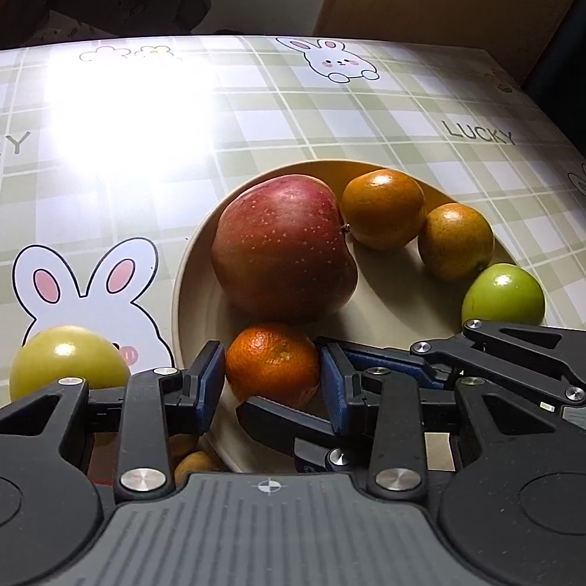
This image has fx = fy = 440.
### Let me know whether the red apple exceeds 2.3 cm in width. Write 1 for yes and 0 for no.
1

### How far off is the green fruit @ 502,293 from whoever took this picture? Measure in cm. Roughly is fine.
19 cm or so.

### Is the beige plate farther from the camera than the red apple, or is it the other way around?
The beige plate.

